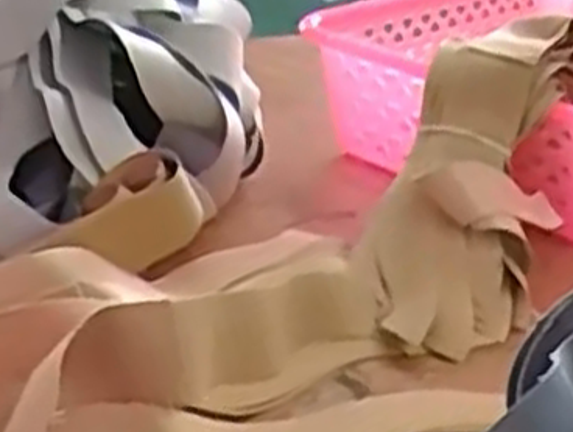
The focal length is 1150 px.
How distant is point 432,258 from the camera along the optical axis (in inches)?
28.76

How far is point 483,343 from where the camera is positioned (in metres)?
0.71

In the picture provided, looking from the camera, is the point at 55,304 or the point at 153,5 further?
the point at 153,5

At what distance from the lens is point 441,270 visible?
72.6cm

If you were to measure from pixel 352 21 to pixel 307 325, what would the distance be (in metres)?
0.36

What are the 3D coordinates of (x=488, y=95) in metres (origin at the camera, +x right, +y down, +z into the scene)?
(0.137, -0.081, 0.767)

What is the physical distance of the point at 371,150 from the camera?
94.2cm

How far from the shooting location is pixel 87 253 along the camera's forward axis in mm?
682

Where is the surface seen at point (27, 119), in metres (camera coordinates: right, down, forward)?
(-0.172, -0.064, 0.774)

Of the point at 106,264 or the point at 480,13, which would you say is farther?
the point at 480,13

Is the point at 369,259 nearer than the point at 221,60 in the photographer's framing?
Yes

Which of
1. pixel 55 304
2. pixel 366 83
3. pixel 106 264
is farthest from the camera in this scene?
pixel 366 83

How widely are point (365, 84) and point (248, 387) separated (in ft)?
1.15

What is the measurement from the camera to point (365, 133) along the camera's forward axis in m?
0.94

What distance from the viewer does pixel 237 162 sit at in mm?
830

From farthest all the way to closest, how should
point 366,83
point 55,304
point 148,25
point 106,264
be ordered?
point 366,83 → point 148,25 → point 106,264 → point 55,304

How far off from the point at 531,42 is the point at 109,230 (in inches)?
12.26

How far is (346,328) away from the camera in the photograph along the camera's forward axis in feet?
2.31

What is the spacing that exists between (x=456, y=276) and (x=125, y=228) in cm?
20.8

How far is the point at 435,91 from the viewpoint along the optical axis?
0.77 m

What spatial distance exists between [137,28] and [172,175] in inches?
4.77

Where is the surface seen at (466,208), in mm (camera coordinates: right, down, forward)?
(114, -5, 722)

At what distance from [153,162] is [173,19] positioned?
119mm
